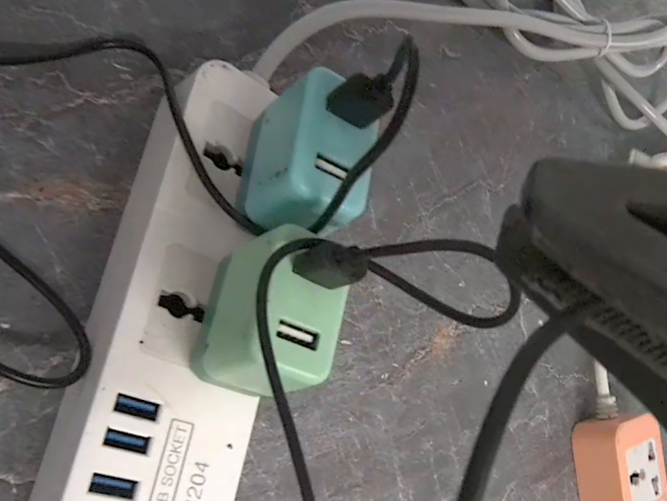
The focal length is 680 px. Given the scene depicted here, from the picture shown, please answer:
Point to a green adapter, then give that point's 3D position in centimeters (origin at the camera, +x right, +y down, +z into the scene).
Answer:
(284, 311), at (-1.2, 1.7, 19.3)

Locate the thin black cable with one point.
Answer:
(474, 491)

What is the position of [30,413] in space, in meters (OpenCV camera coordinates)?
(-0.088, 0.048, 0.227)

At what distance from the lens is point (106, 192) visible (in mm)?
254

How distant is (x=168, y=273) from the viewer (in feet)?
0.742

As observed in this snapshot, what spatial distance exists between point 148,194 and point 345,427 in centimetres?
11.4

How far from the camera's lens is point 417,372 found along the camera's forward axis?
311 millimetres

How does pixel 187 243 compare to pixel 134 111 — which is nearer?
pixel 187 243

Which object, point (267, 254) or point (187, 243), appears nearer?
point (267, 254)

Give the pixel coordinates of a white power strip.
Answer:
(149, 427)

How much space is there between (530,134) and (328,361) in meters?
0.246

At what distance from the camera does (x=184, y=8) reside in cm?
28.4

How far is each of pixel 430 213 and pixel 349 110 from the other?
0.433ft

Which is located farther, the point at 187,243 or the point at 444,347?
the point at 444,347

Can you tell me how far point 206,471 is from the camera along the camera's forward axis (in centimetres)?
21.8

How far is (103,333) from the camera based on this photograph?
222 millimetres

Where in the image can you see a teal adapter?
(305, 155)

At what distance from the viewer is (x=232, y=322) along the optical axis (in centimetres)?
20.4

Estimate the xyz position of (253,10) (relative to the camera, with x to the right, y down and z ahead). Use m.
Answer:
(-0.027, -0.088, 0.301)

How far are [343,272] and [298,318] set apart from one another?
0.018m

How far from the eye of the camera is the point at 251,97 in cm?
25.5
